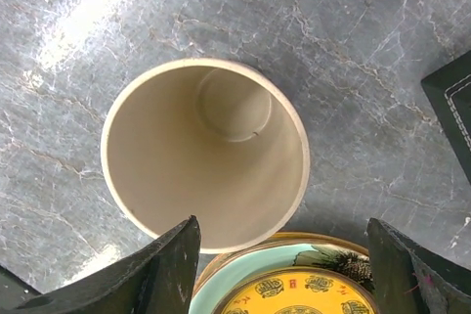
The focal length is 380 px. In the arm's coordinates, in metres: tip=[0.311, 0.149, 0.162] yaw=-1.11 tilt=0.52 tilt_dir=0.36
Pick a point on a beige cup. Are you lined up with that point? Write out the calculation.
Beige cup: at (204, 140)
Spot straight below the gripper: (279, 194)
Offset right in the picture ≈ -0.049 m
Offset up in the picture ≈ 0.003 m
Picture right, in the arm's axes = (cos(yaw), sin(yaw)) = (cos(-1.11), sin(-1.11)) = (0.445, -0.896)
Picture up, in the arm's axes = (-sin(yaw), cos(yaw)) = (0.896, 0.445)
Move = offset right · picture right + offset up · picture up = -0.049 · (0.445, -0.896) + 0.003 · (0.896, 0.445) = (-0.019, 0.045) m
Target = tip + move = (0.311, 0.149) + (-0.019, 0.045) = (0.292, 0.194) m
Distance to move = √((-0.019)² + 0.045²) = 0.049 m
Lined up (within 0.02 m)? 0.049 ≥ 0.02, so no
